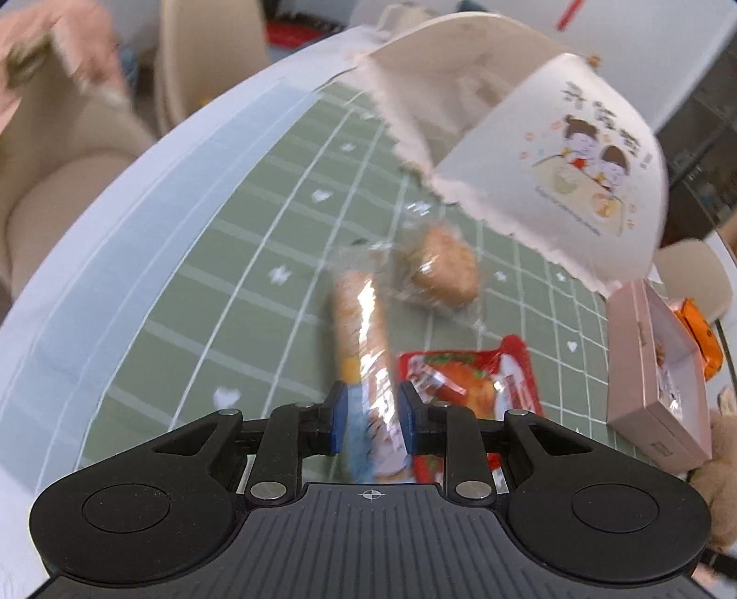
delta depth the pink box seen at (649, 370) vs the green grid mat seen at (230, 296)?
40 millimeters.
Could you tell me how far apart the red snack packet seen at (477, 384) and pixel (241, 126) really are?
343 millimeters.
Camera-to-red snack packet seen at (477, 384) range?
229 millimeters.
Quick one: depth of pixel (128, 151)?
655 millimeters.
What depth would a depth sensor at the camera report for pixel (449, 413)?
97 millimeters.
